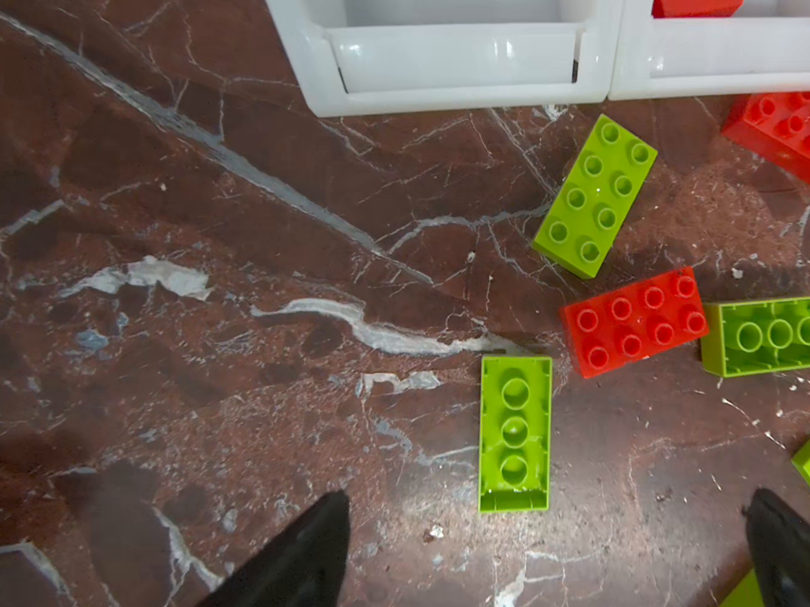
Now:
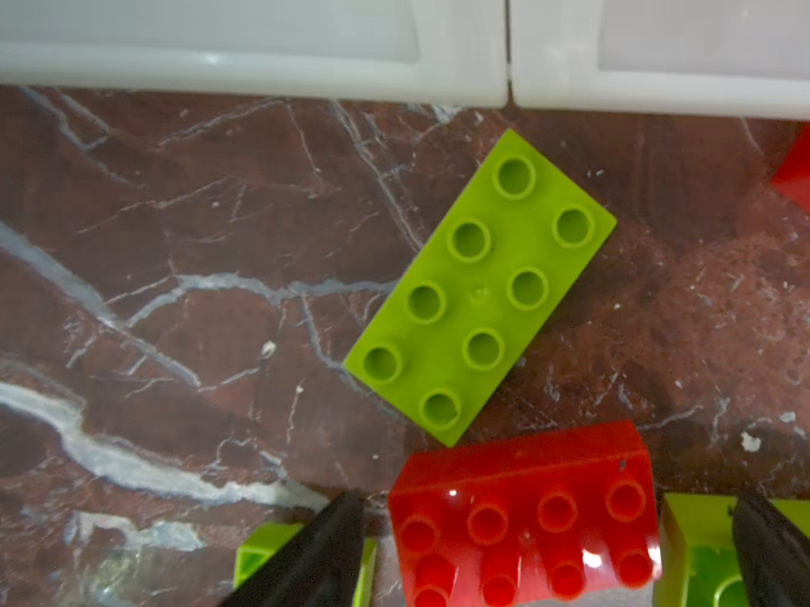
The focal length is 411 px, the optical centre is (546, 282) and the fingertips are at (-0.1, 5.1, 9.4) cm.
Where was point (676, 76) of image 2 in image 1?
[681, 79]
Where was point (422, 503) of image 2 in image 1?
[587, 302]
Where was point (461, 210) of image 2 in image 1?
[587, 151]
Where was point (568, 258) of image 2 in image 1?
[640, 169]
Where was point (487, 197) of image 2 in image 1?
[599, 144]
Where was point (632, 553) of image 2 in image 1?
[693, 315]
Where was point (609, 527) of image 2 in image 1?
[680, 303]
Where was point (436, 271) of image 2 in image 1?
[579, 183]
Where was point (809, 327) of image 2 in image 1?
[754, 205]
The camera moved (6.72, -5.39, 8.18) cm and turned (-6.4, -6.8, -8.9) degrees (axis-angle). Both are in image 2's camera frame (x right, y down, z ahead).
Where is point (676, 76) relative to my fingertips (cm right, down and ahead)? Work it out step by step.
Same point in image 1: (681, 79)
Lens distortion: small
Corrected for the turn = (681, 79) rotated by (6.4, 6.8, 8.9) degrees = (786, 36)
Parallax in x = 786 − 676 = 110 px
Pixels from centre = 786 − 546 = 240 px
Depth = (focal length × move right − pixels from centre × move ahead) / parallax = (411 × 6.72 − 240 × 8.18) / 110 = (2761.92 − 1963.2) / 110 = 798.72 / 110 = 7.3 cm
Right of the camera ≈ 2.3 cm
Down from the camera ≈ -3.4 cm
From the fingertips = (right, down, depth) − fingertips = (2.3, -3.4, 7.3) − (-0.1, 5.1, 9.4) = (2.4, -8.5, -2.1) cm
Is that point where the fingertips would close? no
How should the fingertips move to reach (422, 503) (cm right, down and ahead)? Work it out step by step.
Same point in image 1: (587, 302)
Lens distortion: small
Corrected for the turn = (587, 302) rotated by (6.4, 6.8, 8.9) degrees = (637, 266)
Parallax in y = 266 − 503 = -237 px
Pixels from centre = 266 − 282 = -16 px
Depth = (focal length × move down − pixels from centre × move ahead) / parallax = (411 × (-5.39) − (-16) × 8.18) / (-237) = (-2215.29 − (-130.88)) / (-237) = -2084.41 / (-237) = 8.8 cm
Right of the camera ≈ -2.7 cm
Down from the camera ≈ 4.5 cm
From the fingertips = (right, down, depth) − fingertips = (-2.7, 4.5, 8.8) − (-0.1, 5.1, 9.4) = (-2.6, -0.6, -0.6) cm
Is that point where the fingertips would close? maybe
